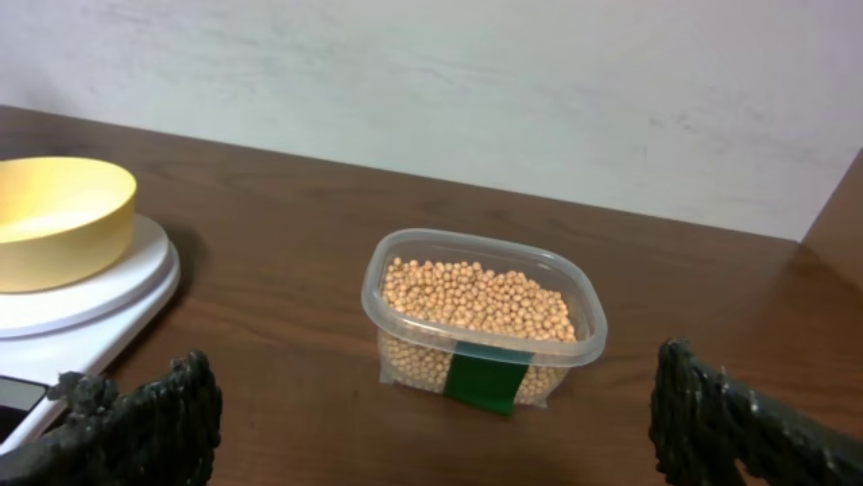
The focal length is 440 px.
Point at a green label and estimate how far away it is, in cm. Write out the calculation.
Position in the image: (483, 380)
Opposite edges: (451, 366), (519, 384)
Apparent size = sqrt((519 - 451)**2 + (384 - 366)**2) = 70 px
Physical size ~ 4.6 cm
Distance = focal length * physical size / apparent size = 440 * 4.6 / 70 = 28.9 cm
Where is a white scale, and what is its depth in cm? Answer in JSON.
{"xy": [70, 324], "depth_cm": 27.1}
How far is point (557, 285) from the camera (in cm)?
33.5
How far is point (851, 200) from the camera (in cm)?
58.0
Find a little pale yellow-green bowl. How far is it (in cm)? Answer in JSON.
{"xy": [68, 195], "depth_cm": 32.3}
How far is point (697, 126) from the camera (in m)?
0.572
